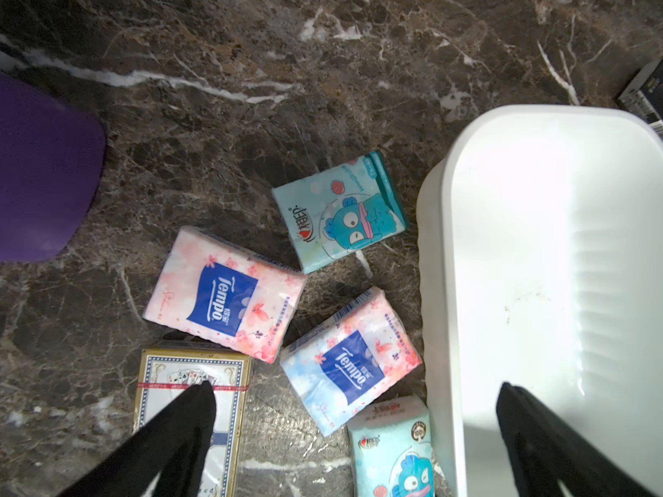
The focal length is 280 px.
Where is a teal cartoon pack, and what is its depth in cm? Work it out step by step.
Pixel: (340, 208)
Opposite edges: (289, 231), (394, 190)
Apparent span = √((394 − 289)² + (231 − 190)²) = 113 px
Real span ≈ 6.9 cm
Depth = focal length × real span ÷ apparent span = 280 × 6.9 ÷ 113 = 17.1 cm
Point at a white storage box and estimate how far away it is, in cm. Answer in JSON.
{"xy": [550, 209], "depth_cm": 23.1}
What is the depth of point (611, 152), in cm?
18.7
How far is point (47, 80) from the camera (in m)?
0.17
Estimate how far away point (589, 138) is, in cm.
18.5
